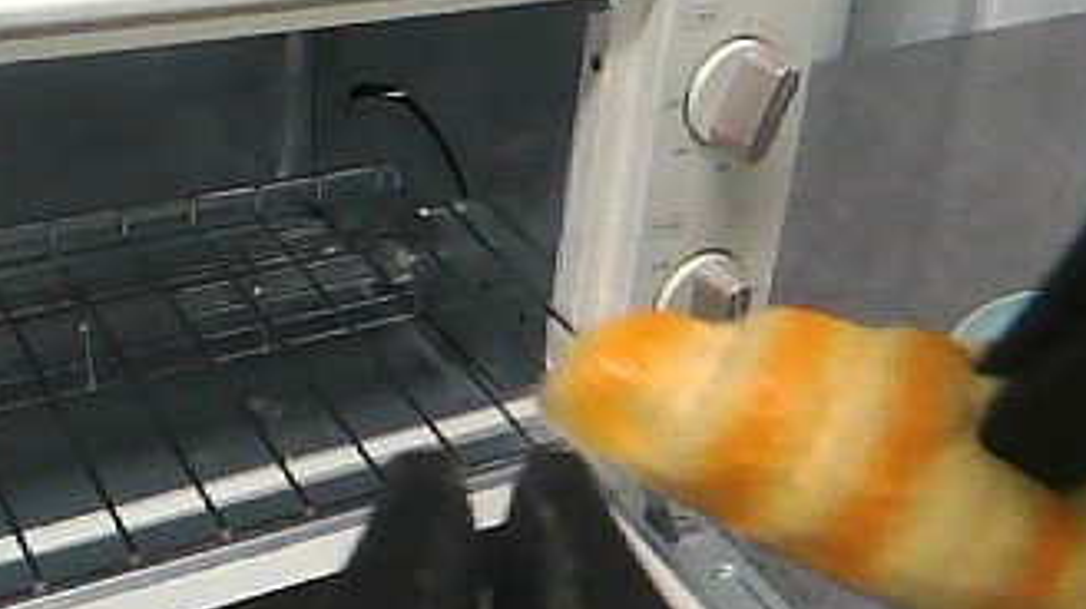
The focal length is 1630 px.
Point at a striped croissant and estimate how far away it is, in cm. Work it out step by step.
Pixel: (806, 428)
Edge pixels: (881, 594), (989, 378)
Size in the image = sqrt((989 - 881)^2 + (594 - 378)^2) = 241 px
True size: about 4.6 cm
Depth = focal length * true size / size in the image = 1630 * 4.6 / 241 = 31.1 cm
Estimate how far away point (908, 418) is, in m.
0.308
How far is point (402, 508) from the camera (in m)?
0.101
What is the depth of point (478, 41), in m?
0.562
